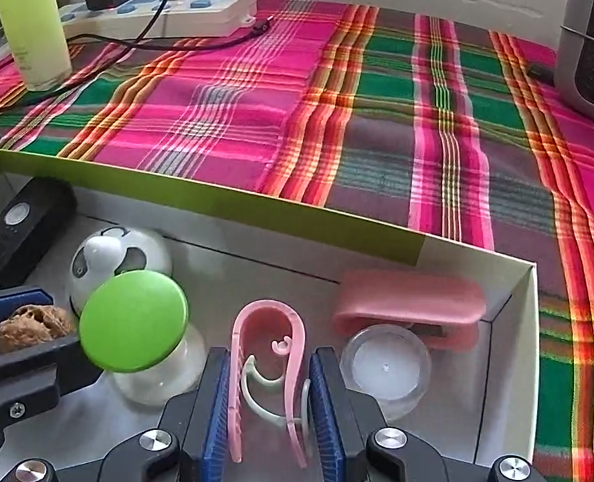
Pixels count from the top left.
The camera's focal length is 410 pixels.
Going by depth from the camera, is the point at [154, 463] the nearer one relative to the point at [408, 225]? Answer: yes
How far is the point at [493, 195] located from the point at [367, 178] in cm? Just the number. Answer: 6.3
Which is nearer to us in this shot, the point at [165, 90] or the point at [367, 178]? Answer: point at [367, 178]
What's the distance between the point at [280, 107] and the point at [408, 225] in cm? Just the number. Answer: 10.7
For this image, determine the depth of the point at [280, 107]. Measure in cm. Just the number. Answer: 22.9
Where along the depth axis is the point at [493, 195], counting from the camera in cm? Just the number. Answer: 18.3
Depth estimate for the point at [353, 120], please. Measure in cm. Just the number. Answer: 22.1
